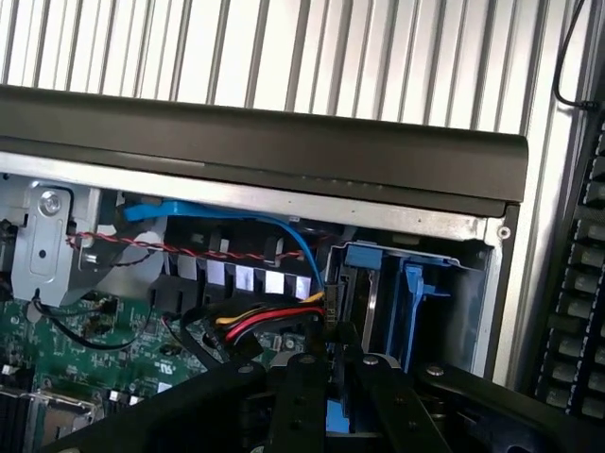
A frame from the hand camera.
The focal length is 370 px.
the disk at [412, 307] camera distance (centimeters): 18.9
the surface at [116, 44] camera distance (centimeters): 37.3
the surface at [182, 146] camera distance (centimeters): 17.1
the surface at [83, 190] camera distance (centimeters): 26.0
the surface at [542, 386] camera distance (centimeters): 27.1
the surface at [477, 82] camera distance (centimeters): 31.7
